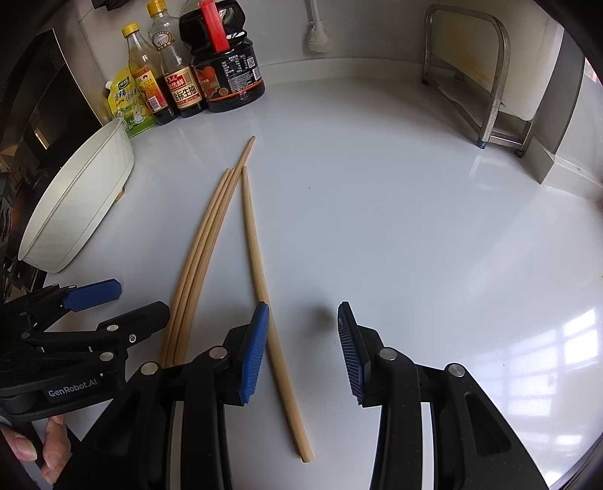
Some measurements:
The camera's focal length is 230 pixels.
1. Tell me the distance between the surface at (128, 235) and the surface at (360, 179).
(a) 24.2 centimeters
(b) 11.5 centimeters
a
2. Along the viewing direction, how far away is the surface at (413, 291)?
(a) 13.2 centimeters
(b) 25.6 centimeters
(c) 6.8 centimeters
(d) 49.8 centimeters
a
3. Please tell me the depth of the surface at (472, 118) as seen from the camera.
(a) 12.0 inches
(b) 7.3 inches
b
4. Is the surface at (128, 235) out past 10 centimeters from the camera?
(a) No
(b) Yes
b
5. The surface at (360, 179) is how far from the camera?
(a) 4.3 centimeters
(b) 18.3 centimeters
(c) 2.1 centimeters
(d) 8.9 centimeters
b
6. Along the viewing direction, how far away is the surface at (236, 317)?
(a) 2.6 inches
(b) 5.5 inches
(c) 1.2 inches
b
